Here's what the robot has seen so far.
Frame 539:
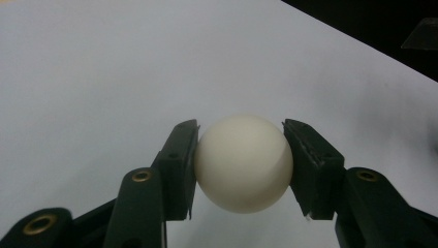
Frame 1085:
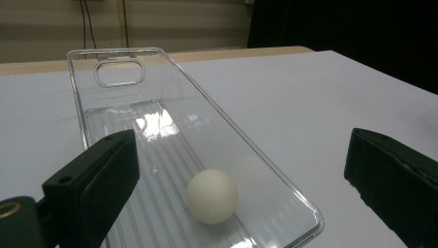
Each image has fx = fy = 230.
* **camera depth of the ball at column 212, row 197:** 16.4 cm
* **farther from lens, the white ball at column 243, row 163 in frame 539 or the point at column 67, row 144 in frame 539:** the point at column 67, row 144 in frame 539
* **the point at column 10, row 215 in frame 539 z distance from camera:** 13.2 cm
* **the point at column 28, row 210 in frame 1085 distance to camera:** 5.3 cm
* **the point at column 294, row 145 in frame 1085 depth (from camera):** 28.3 cm
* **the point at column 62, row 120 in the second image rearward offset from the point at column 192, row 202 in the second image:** 8.9 cm
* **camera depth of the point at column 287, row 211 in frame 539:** 17.1 cm
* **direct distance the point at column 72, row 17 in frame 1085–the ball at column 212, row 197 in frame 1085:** 151.5 cm
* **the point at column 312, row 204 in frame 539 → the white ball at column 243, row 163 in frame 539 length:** 2.3 cm
